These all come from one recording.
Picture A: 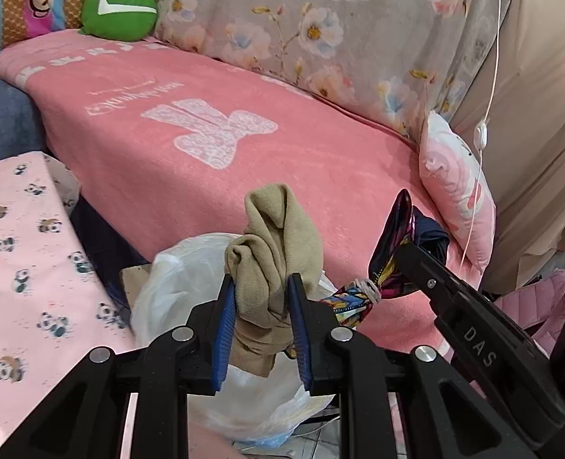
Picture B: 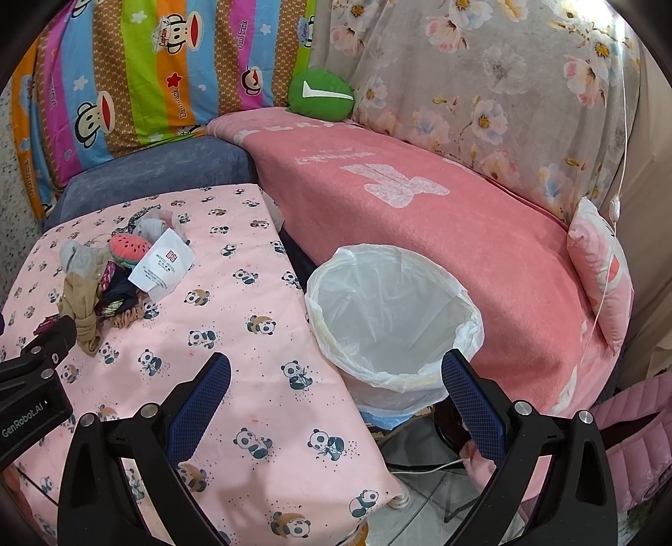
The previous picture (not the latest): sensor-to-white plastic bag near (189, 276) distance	36 centimeters
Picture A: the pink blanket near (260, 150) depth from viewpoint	52 centimeters
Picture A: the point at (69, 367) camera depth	18 centimeters
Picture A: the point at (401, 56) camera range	71 centimeters
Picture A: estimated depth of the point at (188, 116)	51 centimeters
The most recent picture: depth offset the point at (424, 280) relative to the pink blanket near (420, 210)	-9 centimeters
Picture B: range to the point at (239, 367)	26 centimeters
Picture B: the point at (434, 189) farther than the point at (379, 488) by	45 centimeters
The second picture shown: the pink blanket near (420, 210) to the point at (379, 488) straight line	51 centimeters
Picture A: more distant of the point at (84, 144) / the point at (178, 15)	the point at (178, 15)
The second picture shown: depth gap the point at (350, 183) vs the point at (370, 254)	12 centimeters
